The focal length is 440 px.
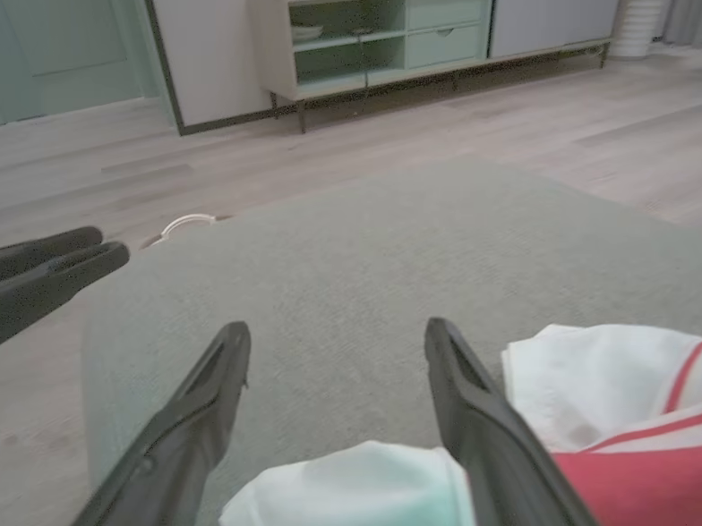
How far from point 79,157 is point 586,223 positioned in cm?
213.8

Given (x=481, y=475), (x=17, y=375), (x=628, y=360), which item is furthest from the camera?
(x=17, y=375)

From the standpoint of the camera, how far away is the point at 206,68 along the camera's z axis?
2018 millimetres

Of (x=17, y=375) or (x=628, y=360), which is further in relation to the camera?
(x=17, y=375)

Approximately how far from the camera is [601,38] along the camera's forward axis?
258.1 cm

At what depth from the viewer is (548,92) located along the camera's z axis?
7.539ft

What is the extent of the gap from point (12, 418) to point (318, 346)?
0.73 m

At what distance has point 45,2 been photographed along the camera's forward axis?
2.41m

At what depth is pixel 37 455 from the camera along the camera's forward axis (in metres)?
0.64

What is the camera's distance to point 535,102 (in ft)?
7.05

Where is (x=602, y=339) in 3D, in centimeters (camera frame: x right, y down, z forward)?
(12.6, 3.9, 22.2)

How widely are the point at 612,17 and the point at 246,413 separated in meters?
3.09

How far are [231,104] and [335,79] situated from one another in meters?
0.52

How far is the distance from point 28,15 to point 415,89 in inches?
85.73

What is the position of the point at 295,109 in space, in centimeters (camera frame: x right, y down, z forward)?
(-28.5, -77.1, 227.9)

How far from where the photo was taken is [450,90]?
2441 millimetres

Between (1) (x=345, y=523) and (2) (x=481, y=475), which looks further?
(1) (x=345, y=523)

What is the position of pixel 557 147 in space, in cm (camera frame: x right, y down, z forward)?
(74.0, -41.4, 164.8)

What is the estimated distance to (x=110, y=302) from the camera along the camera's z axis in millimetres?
378

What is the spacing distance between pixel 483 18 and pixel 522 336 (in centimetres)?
227.3

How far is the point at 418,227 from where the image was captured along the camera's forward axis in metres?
0.40

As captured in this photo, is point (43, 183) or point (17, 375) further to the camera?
point (43, 183)

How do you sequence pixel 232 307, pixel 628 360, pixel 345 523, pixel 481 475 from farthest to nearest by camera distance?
pixel 232 307 > pixel 628 360 > pixel 345 523 > pixel 481 475
